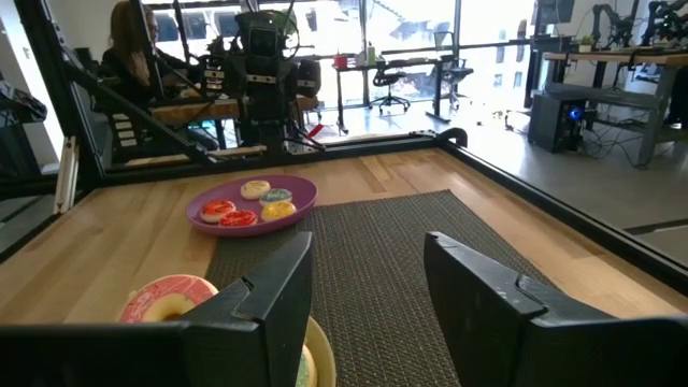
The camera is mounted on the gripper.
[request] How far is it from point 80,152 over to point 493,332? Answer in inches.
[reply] 31.1
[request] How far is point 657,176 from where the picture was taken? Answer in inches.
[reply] 104.1
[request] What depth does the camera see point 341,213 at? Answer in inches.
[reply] 20.6
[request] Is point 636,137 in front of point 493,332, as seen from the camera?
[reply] nope
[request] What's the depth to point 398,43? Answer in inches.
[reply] 174.5
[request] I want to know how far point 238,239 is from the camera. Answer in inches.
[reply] 18.4
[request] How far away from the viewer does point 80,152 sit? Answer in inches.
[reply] 25.6
